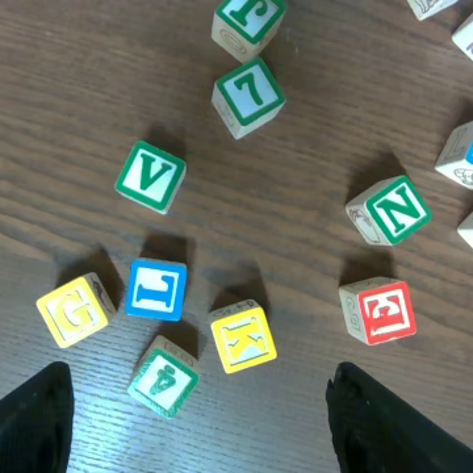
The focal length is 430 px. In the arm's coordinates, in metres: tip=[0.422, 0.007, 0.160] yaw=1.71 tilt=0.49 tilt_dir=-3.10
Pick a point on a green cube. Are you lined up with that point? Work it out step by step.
Green cube: pixel (151, 176)
Where the gripper would land: (181, 308)
Offset right in the image ≈ -0.017 m
Offset up in the image ≈ 0.071 m
Image right, in the arm's axes = (cos(yaw), sin(yaw)) = (cos(1.71), sin(1.71)) = (-0.139, 0.990)
Image up, in the arm's axes = (-sin(yaw), cos(yaw)) = (-0.990, -0.139)
Move = offset right * image right + offset up * image up = -0.017 * (-0.139, 0.990) + 0.071 * (-0.990, -0.139) = (-0.068, -0.027) m
Target = tip + move = (0.422, 0.007) + (-0.068, -0.027) = (0.354, -0.020) m
Length of the move = sqrt((-0.068)^2 + (-0.027)^2) = 0.073 m
Lined up (within 0.02 m)? 0.073 >= 0.02, so no
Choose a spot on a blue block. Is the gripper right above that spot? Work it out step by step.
Blue block: pixel (158, 276)
Where the gripper would land: (181, 308)
Offset right in the image ≈ -0.013 m
Offset up in the image ≈ 0.017 m
Image right, in the arm's axes = (cos(yaw), sin(yaw)) = (cos(1.71), sin(1.71)) = (-0.139, 0.990)
Image up, in the arm's axes = (-sin(yaw), cos(yaw)) = (-0.990, -0.139)
Move = offset right * image right + offset up * image up = -0.013 * (-0.139, 0.990) + 0.017 * (-0.990, -0.139) = (-0.015, -0.015) m
Target = tip + move = (0.422, 0.007) + (-0.015, -0.015) = (0.407, -0.008) m
Length of the move = sqrt((-0.015)^2 + (-0.015)^2) = 0.021 m
Lined up (within 0.02 m)? 0.021 >= 0.02, so no
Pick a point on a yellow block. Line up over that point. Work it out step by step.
Yellow block: pixel (70, 304)
Where the gripper would land: (181, 308)
Offset right in the image ≈ -0.060 m
Offset up in the image ≈ 0.001 m
Image right, in the arm's axes = (cos(yaw), sin(yaw)) = (cos(1.71), sin(1.71)) = (-0.139, 0.990)
Image up, in the arm's axes = (-sin(yaw), cos(yaw)) = (-0.990, -0.139)
Move = offset right * image right + offset up * image up = -0.060 * (-0.139, 0.990) + 0.001 * (-0.990, -0.139) = (0.007, -0.060) m
Target = tip + move = (0.422, 0.007) + (0.007, -0.060) = (0.429, -0.053) m
Length of the move = sqrt(0.007^2 + (-0.060)^2) = 0.060 m
Lined up already (within 0.02 m)? 0.060 >= 0.02, so no
